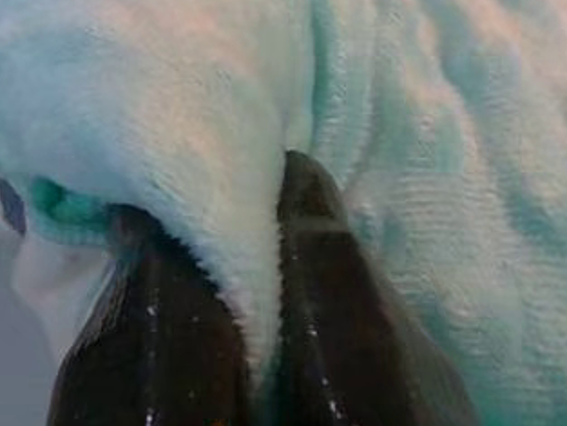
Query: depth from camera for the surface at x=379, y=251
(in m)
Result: 0.101
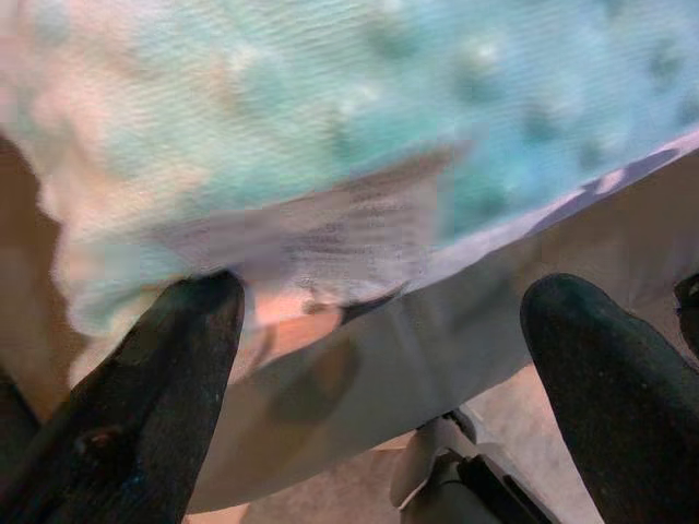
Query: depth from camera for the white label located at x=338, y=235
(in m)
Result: 0.087
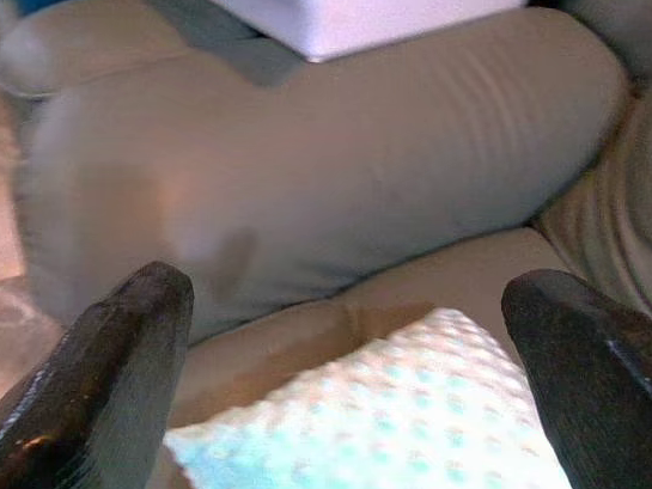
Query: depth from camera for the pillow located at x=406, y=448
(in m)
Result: 0.269
